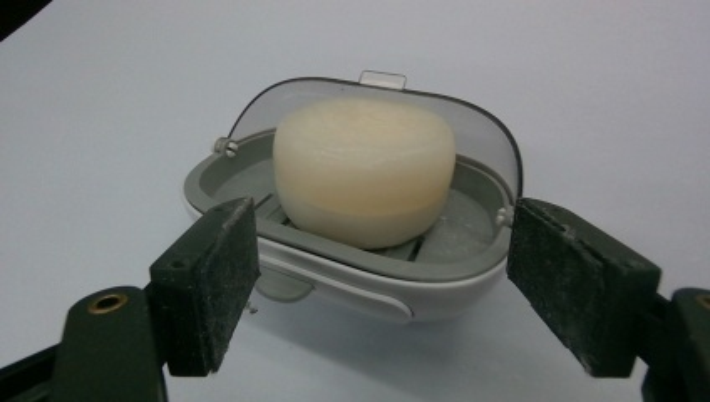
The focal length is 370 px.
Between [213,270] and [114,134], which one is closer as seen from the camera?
[213,270]

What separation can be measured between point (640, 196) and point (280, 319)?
173 mm

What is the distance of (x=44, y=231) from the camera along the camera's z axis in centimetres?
22.9

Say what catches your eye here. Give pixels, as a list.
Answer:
- open soap box (352, 277)

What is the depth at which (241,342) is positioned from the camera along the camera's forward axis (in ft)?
0.53

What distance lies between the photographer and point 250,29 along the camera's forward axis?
1.020 feet

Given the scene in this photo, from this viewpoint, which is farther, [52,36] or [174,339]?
[52,36]

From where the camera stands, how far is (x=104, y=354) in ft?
0.17

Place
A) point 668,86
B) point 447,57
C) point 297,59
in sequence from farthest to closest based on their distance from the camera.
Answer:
1. point 297,59
2. point 447,57
3. point 668,86

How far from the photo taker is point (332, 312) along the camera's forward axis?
0.16m

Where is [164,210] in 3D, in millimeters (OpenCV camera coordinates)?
(-113, 6, 216)

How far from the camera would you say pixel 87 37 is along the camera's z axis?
0.36 m

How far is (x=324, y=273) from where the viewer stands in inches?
5.08

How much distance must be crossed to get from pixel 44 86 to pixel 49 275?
0.737ft

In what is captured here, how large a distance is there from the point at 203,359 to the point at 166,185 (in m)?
0.19

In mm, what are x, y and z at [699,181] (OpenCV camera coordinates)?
(156, -9, 164)

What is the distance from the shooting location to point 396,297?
122 millimetres

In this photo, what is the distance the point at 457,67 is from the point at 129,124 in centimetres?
24.1
